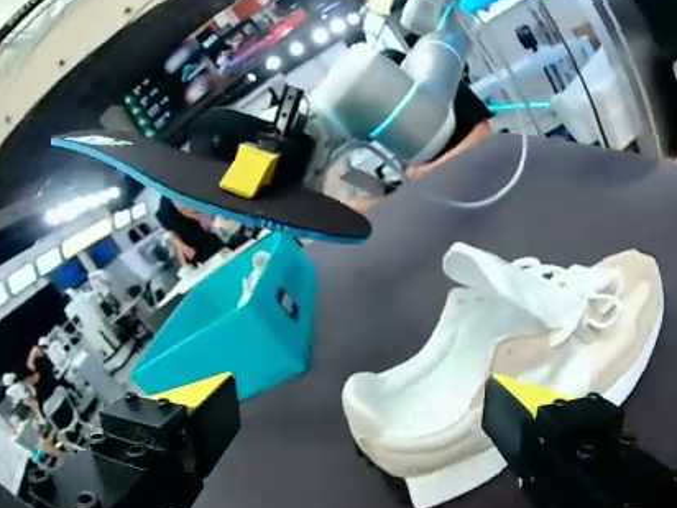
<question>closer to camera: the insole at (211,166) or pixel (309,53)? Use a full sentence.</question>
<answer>When the insole at (211,166) and pixel (309,53) are compared by distance to the camera, the closer is the insole at (211,166).</answer>
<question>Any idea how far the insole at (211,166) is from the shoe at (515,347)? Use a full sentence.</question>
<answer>The Euclidean distance from the insole at (211,166) to the shoe at (515,347) measures 226 millimeters.</answer>
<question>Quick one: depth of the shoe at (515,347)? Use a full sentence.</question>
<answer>The distance from the camera to the shoe at (515,347) is 180 millimeters.</answer>
